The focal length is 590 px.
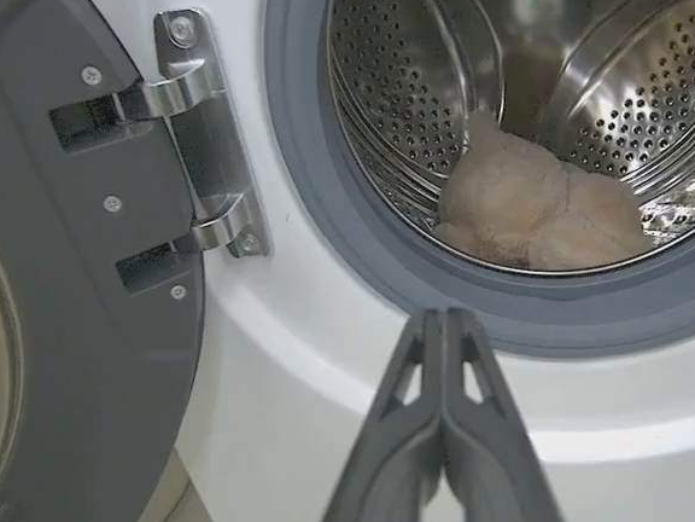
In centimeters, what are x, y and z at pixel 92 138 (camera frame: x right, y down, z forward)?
(-11.4, -5.5, 29.4)

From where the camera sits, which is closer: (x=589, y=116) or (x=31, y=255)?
(x=31, y=255)

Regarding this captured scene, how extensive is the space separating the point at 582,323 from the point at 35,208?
1.007 ft

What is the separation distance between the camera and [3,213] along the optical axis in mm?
276

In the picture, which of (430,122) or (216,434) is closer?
(216,434)

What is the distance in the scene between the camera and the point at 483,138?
0.579m

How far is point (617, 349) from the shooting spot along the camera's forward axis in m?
0.370

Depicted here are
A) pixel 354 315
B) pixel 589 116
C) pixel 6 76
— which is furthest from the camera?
pixel 589 116

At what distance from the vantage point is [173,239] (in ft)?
1.099

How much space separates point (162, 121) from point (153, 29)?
0.163 feet

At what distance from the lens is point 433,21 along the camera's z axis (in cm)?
54.4

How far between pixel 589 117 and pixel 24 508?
54.0 centimetres

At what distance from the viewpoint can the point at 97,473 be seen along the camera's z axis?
0.338 metres

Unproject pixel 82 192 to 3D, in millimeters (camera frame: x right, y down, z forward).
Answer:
(-118, -30, 292)

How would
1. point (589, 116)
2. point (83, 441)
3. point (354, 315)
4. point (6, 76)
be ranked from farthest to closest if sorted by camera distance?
point (589, 116) → point (354, 315) → point (83, 441) → point (6, 76)

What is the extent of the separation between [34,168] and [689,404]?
40.5cm

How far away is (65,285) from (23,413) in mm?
65

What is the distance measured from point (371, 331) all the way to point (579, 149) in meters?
0.320

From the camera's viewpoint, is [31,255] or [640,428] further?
[640,428]

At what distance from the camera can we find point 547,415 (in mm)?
407

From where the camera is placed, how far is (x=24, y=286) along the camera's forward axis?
0.948ft

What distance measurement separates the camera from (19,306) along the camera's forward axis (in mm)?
290

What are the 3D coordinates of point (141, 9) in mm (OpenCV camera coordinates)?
(-101, -125, 321)
